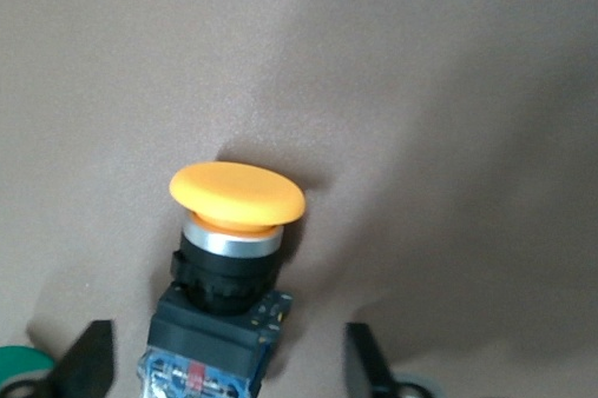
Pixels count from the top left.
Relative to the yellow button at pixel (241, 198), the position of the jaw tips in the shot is lower.
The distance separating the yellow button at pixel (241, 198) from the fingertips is 8 cm.
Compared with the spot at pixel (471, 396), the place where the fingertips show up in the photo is higher.
